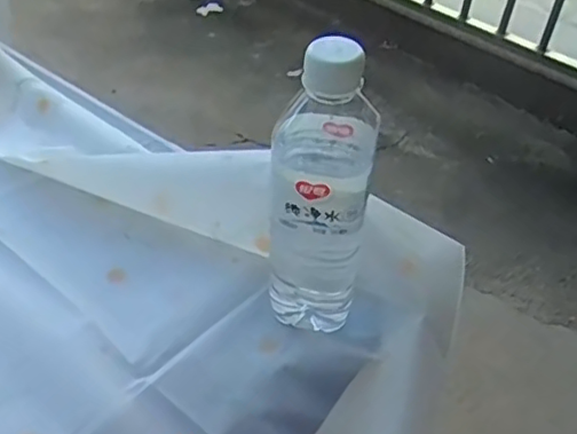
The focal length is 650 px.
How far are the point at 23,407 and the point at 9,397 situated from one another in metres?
0.01

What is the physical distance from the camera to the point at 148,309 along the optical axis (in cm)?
47.6

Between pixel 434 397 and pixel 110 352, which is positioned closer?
pixel 110 352

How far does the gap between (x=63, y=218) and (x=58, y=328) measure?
0.410ft

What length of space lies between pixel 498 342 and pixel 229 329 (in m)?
0.79

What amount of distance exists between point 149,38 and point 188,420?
1663 millimetres

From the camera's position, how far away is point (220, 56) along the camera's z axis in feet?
6.13

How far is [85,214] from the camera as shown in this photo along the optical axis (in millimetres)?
556

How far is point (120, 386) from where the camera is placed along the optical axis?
1.407 ft

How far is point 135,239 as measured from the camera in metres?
0.54

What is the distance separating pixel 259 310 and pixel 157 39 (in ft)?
5.23

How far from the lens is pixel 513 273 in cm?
129.2

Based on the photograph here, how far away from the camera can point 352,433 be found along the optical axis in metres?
0.41

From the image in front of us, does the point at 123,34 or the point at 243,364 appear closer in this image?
the point at 243,364

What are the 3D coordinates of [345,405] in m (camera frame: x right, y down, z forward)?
(0.038, 0.126, 0.429)

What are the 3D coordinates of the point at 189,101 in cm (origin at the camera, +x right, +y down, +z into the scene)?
(-25.5, -29.6, 168.2)

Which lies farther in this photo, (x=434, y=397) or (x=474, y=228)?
(x=474, y=228)

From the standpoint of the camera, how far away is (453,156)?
5.272ft

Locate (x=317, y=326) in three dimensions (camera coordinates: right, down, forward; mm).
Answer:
(21, 81, 475)

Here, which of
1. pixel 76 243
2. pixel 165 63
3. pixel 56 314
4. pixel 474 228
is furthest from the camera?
pixel 165 63

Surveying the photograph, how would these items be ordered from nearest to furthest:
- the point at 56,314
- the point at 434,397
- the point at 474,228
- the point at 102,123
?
the point at 56,314 < the point at 102,123 < the point at 434,397 < the point at 474,228

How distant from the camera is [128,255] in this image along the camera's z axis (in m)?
0.52

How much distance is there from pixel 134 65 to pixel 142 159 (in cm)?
138.8
